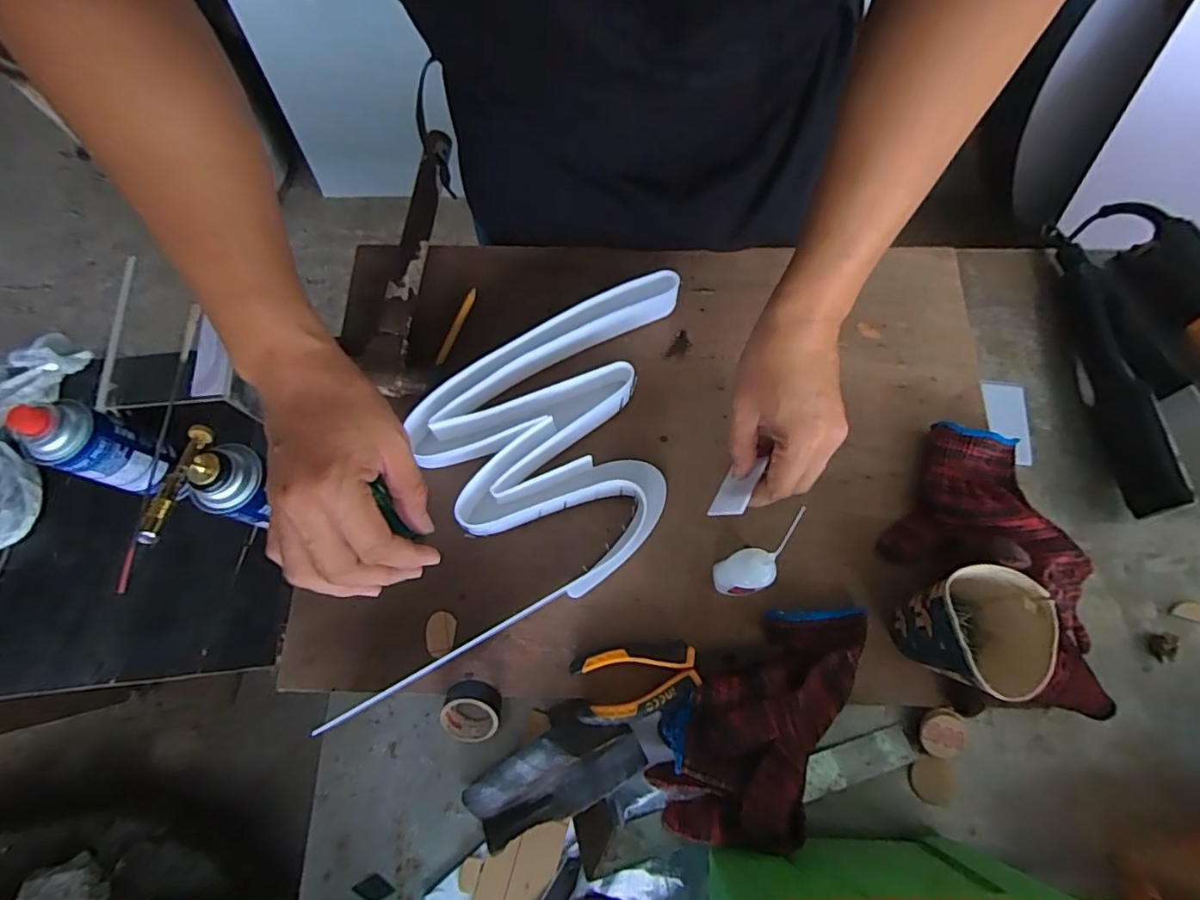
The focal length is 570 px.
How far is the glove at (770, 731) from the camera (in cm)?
41.6
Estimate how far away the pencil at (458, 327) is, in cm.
53.7
